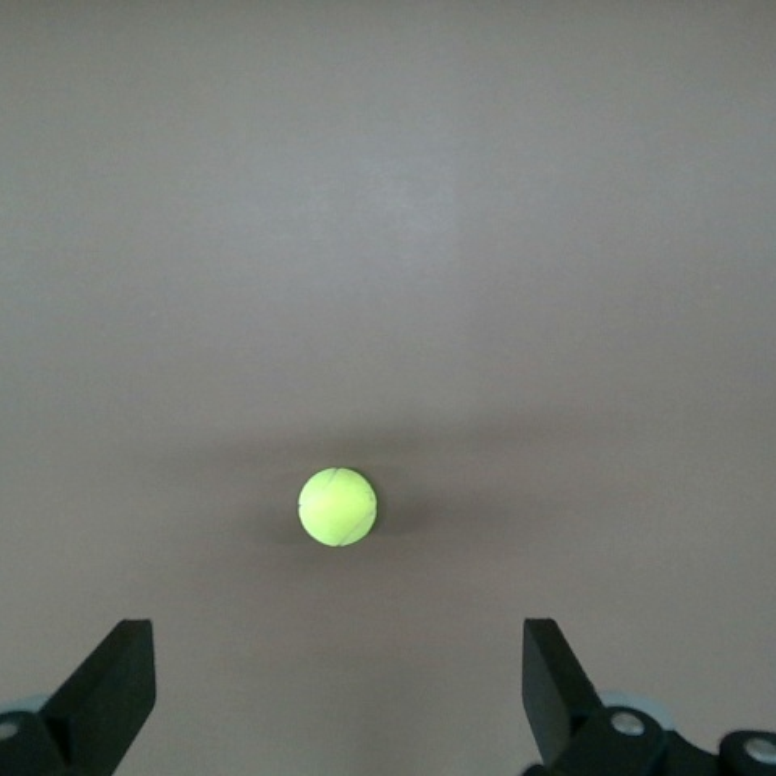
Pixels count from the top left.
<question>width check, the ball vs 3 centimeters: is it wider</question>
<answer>yes</answer>
